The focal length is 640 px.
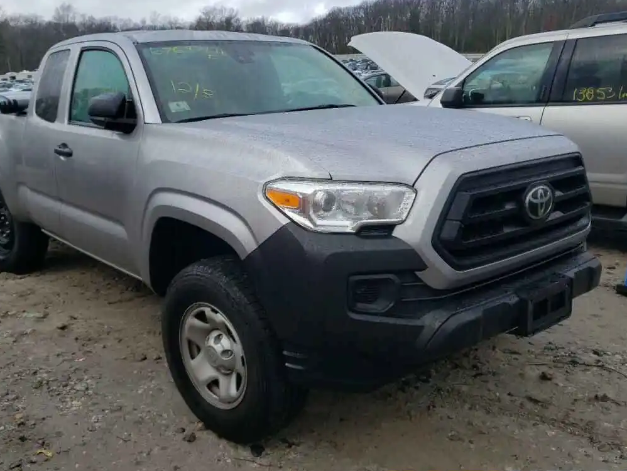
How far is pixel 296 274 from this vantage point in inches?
95.7

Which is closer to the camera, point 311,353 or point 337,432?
point 311,353

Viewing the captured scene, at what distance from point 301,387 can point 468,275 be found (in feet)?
2.76

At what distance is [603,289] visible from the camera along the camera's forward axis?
4.95 m

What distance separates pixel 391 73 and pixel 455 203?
5593 mm

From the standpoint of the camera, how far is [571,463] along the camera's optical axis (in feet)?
9.38

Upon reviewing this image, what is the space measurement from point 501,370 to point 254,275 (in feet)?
5.89

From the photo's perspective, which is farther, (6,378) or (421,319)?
(6,378)

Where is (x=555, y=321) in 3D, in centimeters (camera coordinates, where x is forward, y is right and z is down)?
(288, 105, 37)

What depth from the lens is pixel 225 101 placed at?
357cm

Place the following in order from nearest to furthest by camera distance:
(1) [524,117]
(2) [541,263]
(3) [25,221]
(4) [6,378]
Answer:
(2) [541,263], (4) [6,378], (3) [25,221], (1) [524,117]

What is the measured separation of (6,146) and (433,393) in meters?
3.68

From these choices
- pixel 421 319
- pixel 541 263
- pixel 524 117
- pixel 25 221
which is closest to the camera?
pixel 421 319

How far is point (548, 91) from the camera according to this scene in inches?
235

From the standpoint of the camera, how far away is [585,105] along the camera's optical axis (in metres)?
5.72

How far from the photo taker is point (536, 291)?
109 inches

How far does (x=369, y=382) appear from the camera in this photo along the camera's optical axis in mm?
2548

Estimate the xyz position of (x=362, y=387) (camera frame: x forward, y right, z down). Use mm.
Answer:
(2571, 190, 598)

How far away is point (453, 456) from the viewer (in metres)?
2.92

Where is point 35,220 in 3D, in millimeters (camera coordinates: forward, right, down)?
(4690, -2063, -111)

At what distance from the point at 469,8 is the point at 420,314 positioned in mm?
83947

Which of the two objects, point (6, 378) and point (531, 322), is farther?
point (6, 378)

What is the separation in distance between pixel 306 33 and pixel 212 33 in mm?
64361
